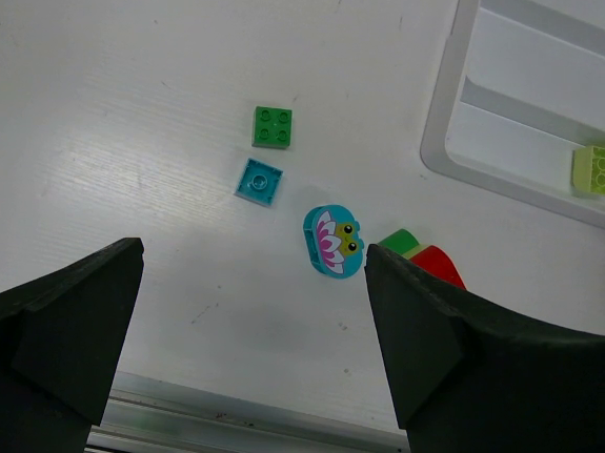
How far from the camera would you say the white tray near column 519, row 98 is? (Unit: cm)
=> 38.2
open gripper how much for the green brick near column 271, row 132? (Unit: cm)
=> 3.2
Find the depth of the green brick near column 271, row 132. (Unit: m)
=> 0.355
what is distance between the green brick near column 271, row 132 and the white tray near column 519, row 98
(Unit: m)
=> 0.236
